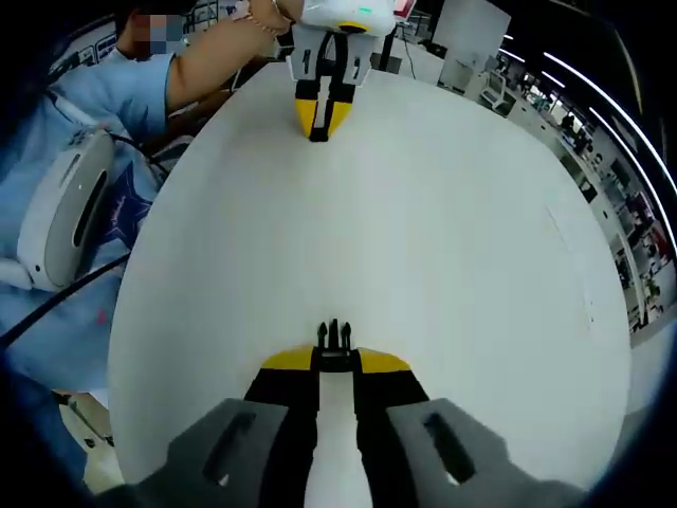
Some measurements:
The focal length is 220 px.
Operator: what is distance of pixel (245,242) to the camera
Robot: roughly 0.153 m
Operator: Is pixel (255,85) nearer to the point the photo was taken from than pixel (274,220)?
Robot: no
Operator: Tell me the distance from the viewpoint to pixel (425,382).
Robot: roughly 0.120 m
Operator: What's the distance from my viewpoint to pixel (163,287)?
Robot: roughly 0.126 m
